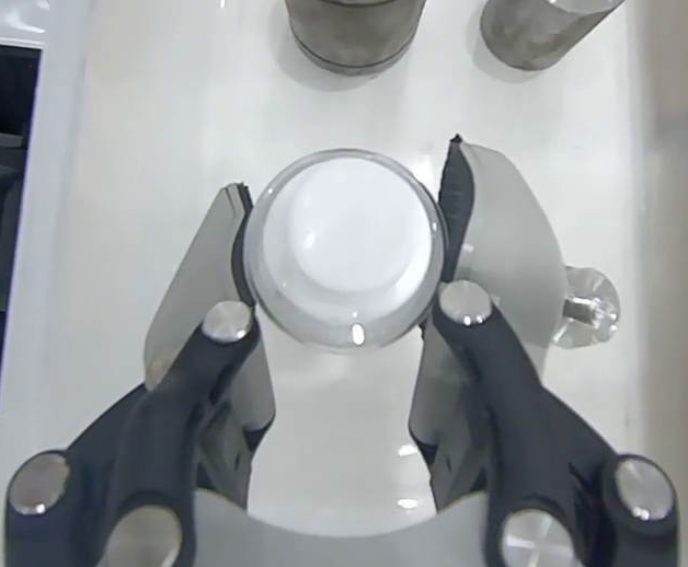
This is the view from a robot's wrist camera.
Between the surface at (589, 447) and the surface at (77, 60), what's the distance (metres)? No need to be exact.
Around 0.11m.

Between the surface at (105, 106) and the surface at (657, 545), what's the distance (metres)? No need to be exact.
Around 0.13m.

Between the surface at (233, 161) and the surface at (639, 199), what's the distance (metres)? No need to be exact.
Around 0.16m.

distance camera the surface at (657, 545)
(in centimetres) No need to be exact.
Around 7cm.

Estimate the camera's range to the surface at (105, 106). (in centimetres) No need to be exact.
Around 12cm.

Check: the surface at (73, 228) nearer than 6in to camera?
Yes.

